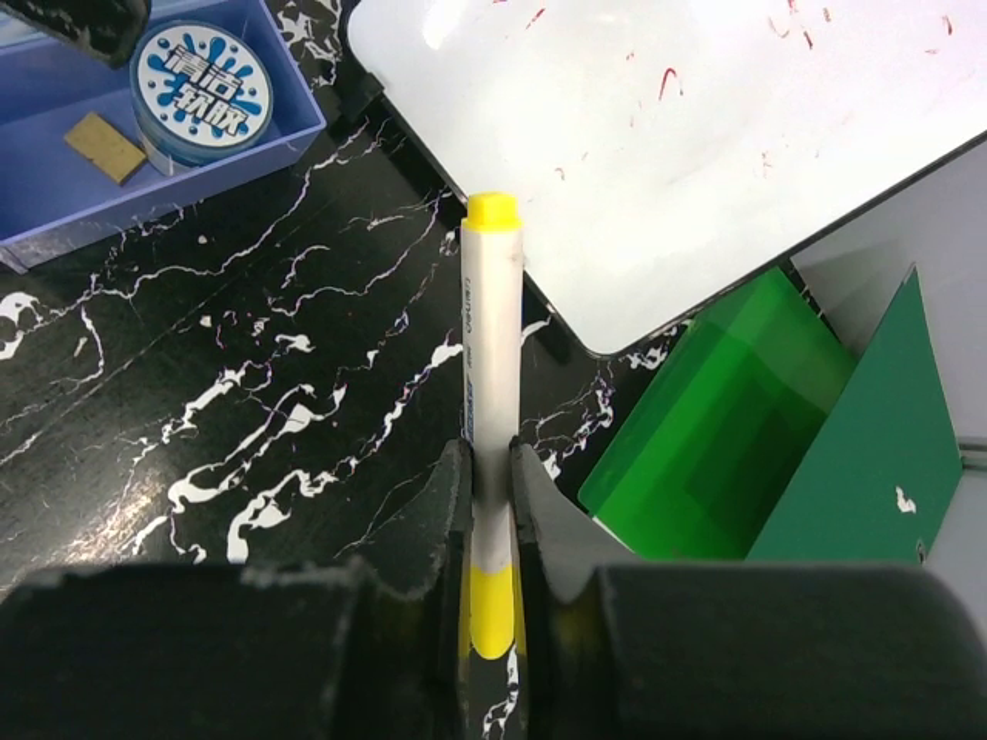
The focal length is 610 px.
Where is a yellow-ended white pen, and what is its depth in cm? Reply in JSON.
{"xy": [491, 250], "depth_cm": 12.2}
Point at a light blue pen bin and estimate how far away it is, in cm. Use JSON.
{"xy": [77, 193], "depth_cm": 32.2}
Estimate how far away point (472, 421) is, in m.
0.139
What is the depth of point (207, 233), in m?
0.360
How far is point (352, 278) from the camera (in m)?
0.400
